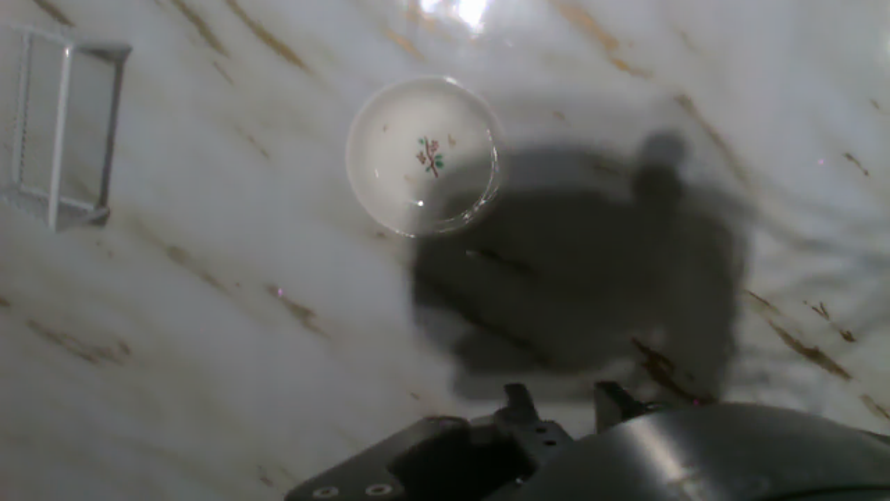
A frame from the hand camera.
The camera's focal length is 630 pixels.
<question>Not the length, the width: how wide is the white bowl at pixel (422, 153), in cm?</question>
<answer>That'd be about 10 cm.</answer>
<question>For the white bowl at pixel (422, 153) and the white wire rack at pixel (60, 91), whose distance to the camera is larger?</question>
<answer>Probably the white bowl.</answer>
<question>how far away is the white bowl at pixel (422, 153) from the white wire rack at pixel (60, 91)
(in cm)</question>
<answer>Approximately 20 cm.</answer>
